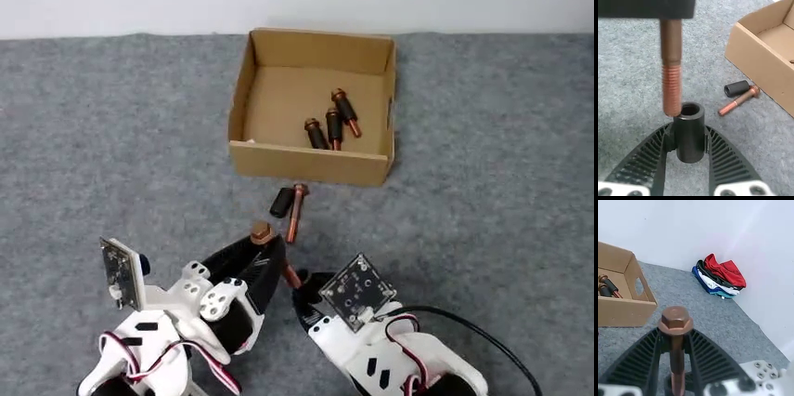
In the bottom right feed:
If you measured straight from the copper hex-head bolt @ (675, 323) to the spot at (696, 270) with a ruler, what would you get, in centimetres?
Approximately 62.9 centimetres.
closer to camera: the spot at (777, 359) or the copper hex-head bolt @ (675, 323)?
The copper hex-head bolt @ (675, 323), by the look of it.
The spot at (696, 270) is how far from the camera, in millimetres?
I'd estimate 730 millimetres.
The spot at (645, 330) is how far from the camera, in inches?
Estimated at 14.5 inches.
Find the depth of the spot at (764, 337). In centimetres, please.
Somewhere near 67.2 centimetres.
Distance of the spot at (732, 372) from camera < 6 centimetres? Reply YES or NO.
NO
